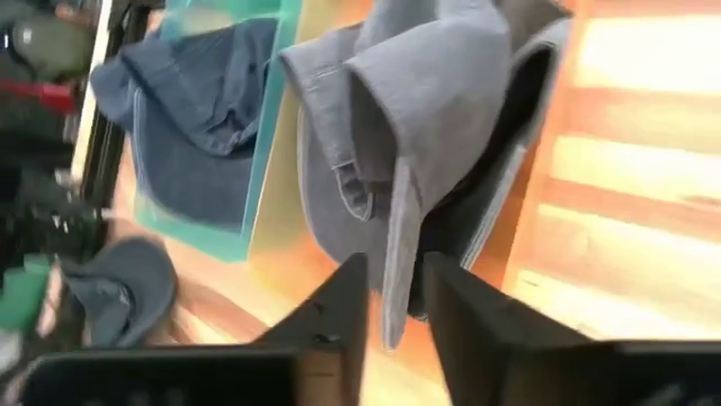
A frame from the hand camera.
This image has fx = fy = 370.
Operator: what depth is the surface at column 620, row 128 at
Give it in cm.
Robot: 21.0 centimetres
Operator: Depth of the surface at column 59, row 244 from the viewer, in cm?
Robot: 53.1 centimetres
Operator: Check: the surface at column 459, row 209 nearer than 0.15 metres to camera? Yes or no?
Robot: No
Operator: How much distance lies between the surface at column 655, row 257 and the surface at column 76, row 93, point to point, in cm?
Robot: 369.6 centimetres
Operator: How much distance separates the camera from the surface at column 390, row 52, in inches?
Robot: 6.1 inches
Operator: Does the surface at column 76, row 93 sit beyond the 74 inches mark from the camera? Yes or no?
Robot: Yes
